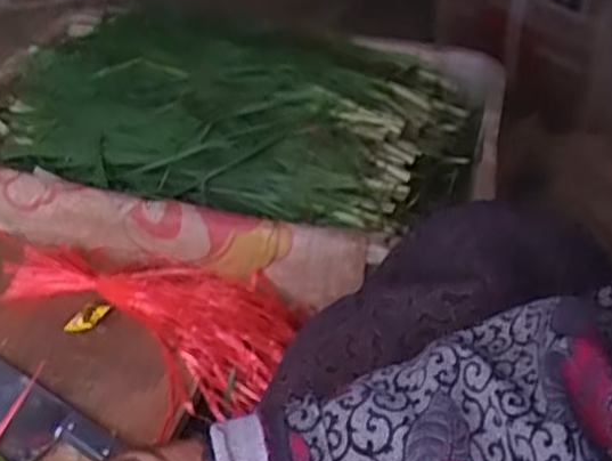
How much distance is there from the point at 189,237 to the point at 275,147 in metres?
0.139

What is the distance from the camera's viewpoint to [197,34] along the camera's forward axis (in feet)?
3.357

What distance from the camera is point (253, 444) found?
32.4 centimetres

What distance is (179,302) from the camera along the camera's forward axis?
30.09 inches

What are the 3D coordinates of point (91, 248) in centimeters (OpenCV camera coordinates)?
(-24.5, 2.0, 85.4)

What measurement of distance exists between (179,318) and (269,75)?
32.8 centimetres

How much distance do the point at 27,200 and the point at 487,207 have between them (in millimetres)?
521

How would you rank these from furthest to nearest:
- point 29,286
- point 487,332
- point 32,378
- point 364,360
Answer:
1. point 29,286
2. point 32,378
3. point 364,360
4. point 487,332

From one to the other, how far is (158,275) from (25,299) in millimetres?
150

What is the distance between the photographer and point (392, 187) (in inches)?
32.40

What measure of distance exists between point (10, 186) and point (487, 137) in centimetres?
59.9

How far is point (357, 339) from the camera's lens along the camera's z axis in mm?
475

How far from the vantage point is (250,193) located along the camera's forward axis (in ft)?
2.770

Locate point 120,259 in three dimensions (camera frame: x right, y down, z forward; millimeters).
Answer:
(-212, 33, 851)

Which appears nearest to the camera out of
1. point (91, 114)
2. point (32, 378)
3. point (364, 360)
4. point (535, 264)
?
point (364, 360)

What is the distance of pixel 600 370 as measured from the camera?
12.45 inches

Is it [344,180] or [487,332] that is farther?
[344,180]

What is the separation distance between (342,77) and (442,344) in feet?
2.107

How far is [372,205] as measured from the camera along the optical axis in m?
0.827

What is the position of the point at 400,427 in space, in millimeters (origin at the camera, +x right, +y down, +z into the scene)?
(42, 86, 328)

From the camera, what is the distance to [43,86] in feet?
3.051

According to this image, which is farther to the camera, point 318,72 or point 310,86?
point 318,72

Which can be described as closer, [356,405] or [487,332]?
[356,405]
